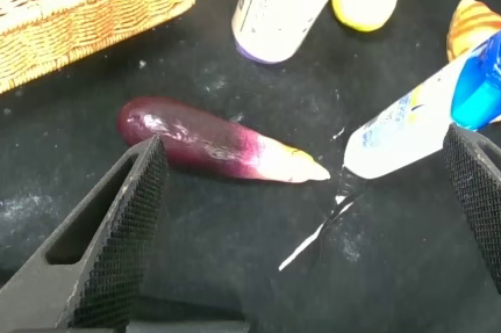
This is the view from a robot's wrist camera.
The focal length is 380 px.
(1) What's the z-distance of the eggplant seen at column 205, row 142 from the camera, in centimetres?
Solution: 26.8
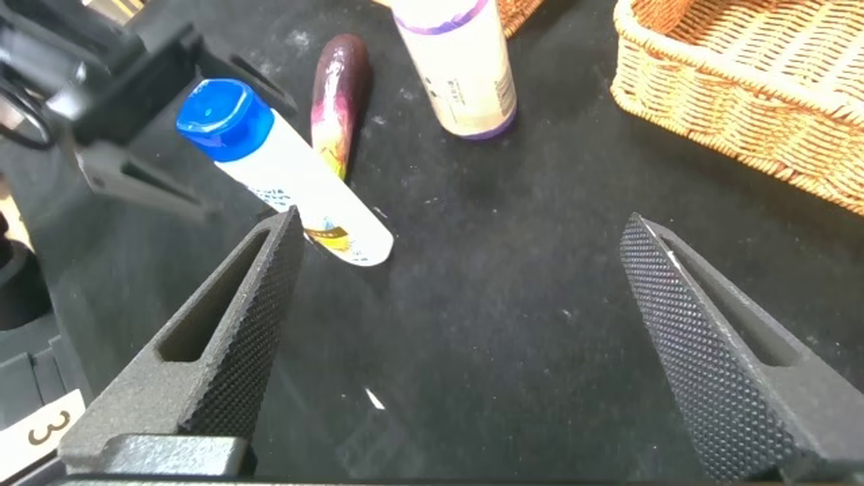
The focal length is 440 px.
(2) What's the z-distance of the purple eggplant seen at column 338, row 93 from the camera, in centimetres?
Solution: 37.6
